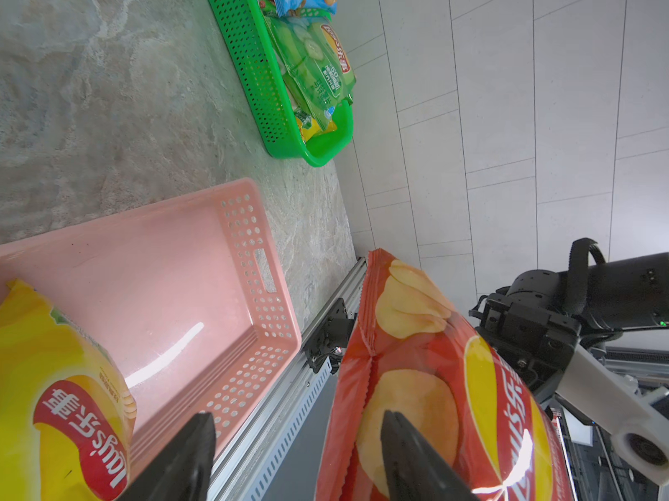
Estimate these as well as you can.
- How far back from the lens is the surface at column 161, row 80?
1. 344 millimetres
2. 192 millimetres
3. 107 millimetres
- 1
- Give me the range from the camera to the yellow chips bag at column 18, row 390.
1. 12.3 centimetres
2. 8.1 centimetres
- 1
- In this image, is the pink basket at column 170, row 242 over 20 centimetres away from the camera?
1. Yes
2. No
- 1
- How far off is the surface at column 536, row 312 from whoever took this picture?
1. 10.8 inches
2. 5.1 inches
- 1
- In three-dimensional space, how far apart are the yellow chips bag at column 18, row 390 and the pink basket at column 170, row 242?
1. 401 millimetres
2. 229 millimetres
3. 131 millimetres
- 2
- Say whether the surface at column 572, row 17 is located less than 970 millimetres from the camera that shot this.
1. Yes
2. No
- 1
